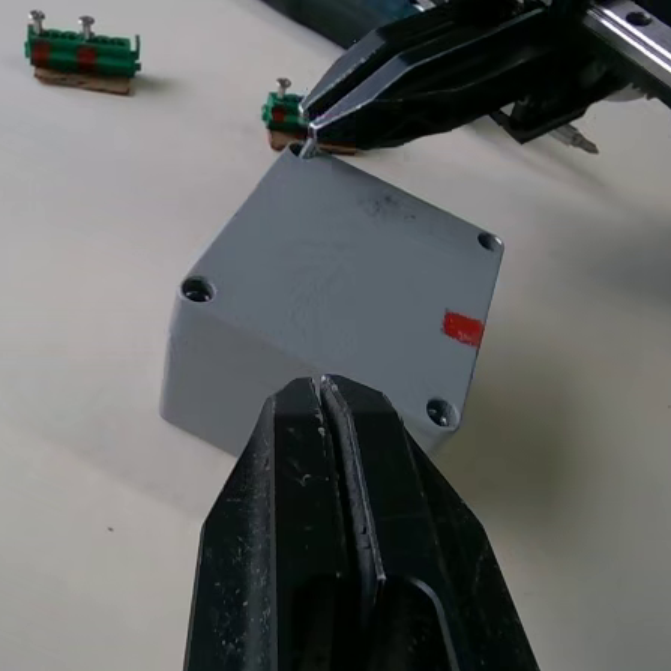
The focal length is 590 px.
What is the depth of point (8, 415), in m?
0.168
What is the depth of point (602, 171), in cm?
33.0
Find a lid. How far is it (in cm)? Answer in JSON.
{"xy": [356, 273], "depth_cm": 15.5}
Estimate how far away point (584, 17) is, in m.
0.155
